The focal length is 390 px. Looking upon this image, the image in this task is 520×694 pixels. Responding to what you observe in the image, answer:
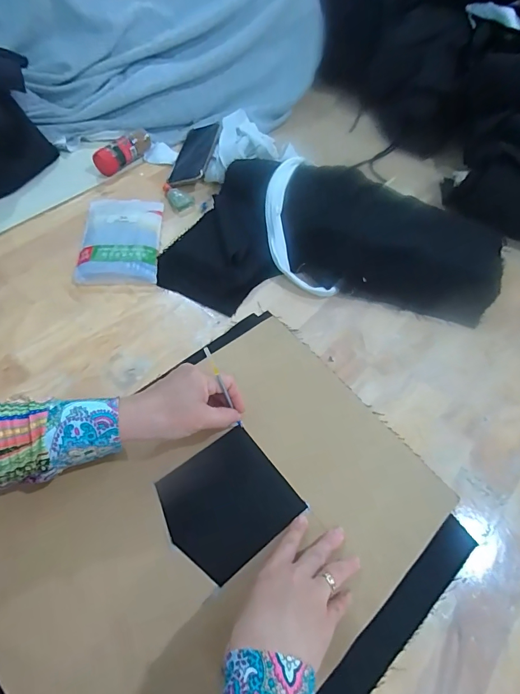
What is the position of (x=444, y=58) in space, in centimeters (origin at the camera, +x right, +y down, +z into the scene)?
(33.9, -53.0, 71.2)

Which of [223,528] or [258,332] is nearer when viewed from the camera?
[223,528]

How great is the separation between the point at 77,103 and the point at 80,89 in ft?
0.082

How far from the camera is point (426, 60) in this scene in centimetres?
73.4

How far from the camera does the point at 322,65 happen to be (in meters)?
0.843

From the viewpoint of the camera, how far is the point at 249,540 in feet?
1.247

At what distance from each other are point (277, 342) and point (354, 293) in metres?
0.137

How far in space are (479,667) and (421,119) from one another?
0.863 m

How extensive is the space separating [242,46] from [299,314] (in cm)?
57.7

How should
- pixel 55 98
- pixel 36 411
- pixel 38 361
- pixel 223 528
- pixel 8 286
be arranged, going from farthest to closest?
pixel 55 98 > pixel 8 286 > pixel 38 361 > pixel 223 528 > pixel 36 411

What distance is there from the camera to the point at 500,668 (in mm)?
339

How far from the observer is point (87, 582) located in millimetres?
357

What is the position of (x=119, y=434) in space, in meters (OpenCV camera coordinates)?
(-0.130, 0.081, 0.358)

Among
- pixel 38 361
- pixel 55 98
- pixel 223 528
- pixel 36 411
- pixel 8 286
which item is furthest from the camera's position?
pixel 55 98

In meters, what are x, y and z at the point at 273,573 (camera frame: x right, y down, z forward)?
(0.011, 0.181, 0.310)

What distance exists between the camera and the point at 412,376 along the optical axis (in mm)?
490

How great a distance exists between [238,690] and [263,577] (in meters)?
0.082

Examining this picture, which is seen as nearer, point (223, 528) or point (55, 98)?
point (223, 528)

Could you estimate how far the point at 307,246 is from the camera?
55.8cm

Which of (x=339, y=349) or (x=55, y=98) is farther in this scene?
(x=55, y=98)

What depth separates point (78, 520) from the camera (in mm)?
384

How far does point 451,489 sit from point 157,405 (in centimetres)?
32.1

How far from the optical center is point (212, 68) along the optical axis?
2.428 feet
